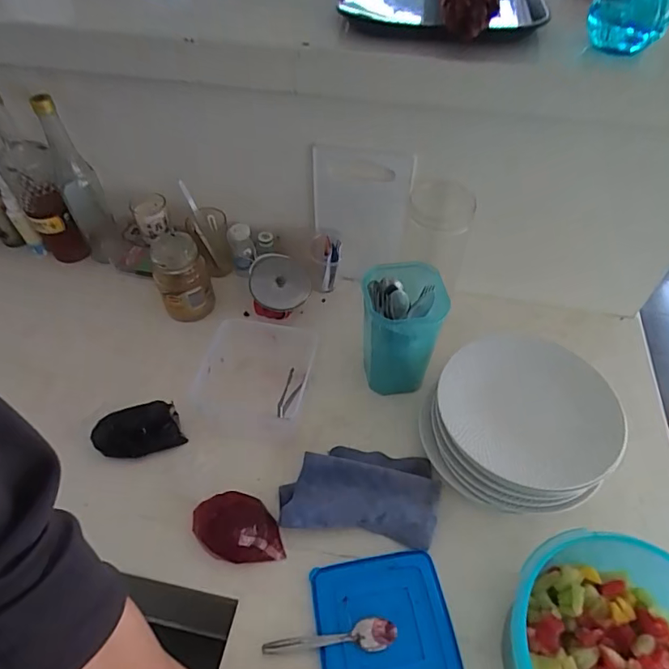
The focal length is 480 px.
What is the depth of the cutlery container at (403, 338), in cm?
65.7
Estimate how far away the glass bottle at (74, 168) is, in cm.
76.0
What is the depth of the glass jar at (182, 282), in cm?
74.9
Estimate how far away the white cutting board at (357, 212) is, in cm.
75.4
